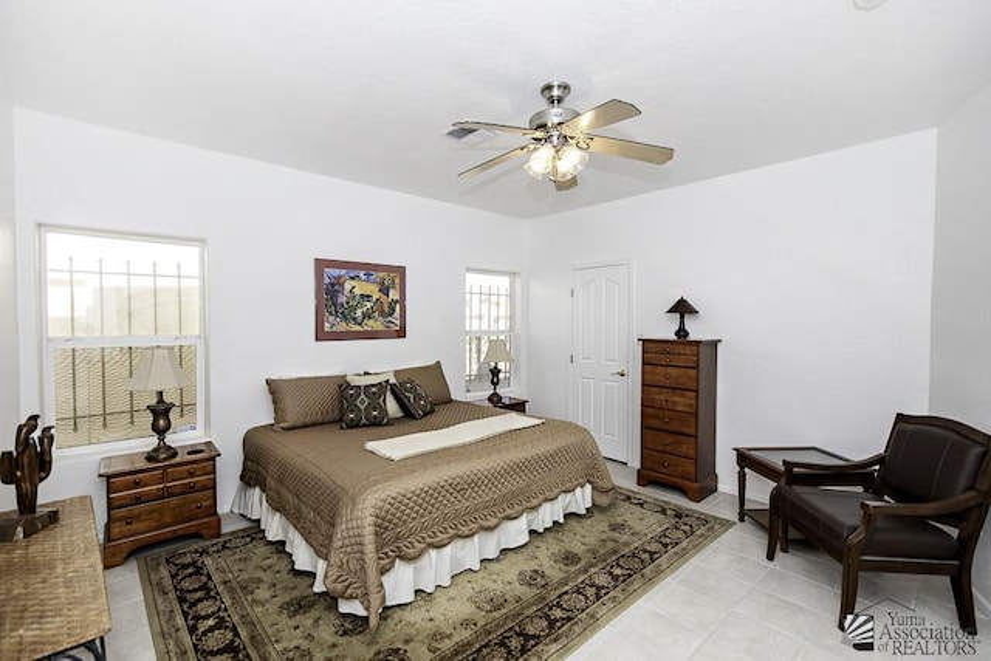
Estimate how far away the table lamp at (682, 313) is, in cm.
399.8
